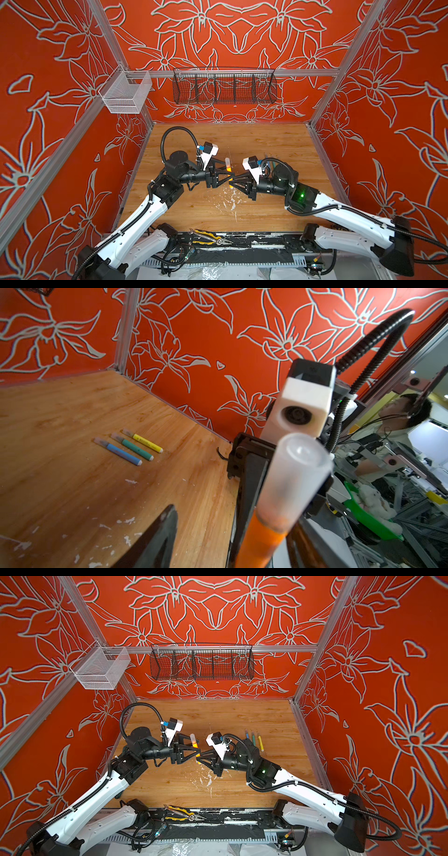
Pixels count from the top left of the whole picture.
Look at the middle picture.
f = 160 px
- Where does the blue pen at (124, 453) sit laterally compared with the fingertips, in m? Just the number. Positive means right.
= -0.282
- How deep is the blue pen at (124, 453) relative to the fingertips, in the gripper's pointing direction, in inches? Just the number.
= 11.6
